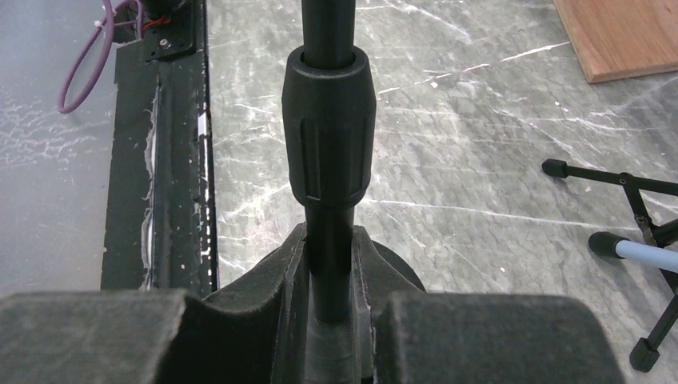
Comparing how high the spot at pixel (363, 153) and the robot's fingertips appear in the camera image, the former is higher.
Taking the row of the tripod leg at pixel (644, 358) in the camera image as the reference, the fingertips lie above it.
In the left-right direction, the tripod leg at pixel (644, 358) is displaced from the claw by 21.5 cm to the right.
